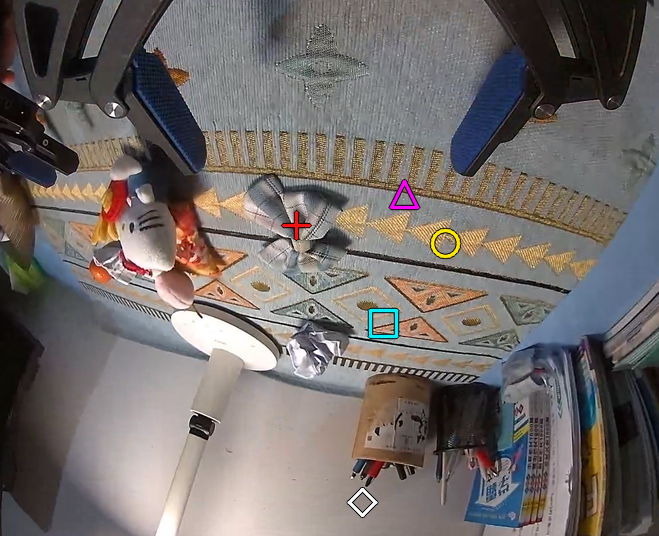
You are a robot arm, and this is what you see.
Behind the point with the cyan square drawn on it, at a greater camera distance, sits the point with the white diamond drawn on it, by 1.8 inches.
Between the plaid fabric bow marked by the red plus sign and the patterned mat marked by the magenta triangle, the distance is 2.8 inches.
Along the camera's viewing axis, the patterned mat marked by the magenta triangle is 6.6 inches out.
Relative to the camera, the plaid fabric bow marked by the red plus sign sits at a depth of 7.3 inches.
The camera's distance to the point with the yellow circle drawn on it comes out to 7.4 inches.
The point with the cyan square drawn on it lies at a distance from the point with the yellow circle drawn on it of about 4.7 inches.
